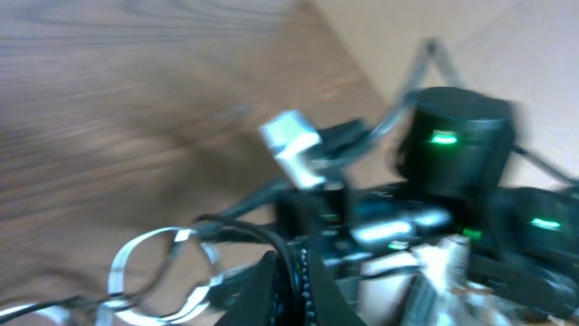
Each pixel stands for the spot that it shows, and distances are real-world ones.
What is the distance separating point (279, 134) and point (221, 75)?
1.193 ft

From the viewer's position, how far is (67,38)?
0.37 meters

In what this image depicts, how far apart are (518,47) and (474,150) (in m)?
0.64

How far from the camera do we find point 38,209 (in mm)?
277

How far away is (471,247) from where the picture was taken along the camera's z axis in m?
0.20

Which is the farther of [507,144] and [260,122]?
[260,122]

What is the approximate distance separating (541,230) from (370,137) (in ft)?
0.43

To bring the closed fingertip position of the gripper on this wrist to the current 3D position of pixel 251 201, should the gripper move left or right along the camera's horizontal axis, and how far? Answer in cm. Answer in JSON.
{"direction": "left", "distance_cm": 3.2}

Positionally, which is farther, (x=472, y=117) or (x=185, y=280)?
(x=185, y=280)

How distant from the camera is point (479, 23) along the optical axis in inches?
25.66

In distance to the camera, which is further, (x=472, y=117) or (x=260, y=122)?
(x=260, y=122)

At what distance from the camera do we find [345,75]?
758 mm

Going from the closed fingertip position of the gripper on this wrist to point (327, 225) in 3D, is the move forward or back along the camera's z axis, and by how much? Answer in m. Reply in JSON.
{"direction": "forward", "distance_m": 0.099}

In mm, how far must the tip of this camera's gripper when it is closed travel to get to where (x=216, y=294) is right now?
113

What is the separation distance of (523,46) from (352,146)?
2.283 ft

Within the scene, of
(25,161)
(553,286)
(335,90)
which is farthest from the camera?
(335,90)

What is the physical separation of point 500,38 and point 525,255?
0.64 meters

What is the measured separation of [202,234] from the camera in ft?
0.77

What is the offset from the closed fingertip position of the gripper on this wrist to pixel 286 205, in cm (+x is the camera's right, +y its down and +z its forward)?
(-0.3, -0.1, 13.4)

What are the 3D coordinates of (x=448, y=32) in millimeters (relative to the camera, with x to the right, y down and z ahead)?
(371, -312, 691)

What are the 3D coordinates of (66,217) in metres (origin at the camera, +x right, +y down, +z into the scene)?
(-0.222, 0.053, 0.287)

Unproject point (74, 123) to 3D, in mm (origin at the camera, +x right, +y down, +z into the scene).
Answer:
(-246, -45, 329)

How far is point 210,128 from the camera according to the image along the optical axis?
43.7 centimetres

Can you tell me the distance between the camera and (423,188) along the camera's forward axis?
21.2cm

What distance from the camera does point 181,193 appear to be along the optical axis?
36.7cm

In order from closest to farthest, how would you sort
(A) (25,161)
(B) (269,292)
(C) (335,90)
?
(B) (269,292) → (A) (25,161) → (C) (335,90)

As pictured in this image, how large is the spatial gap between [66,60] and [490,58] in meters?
0.80
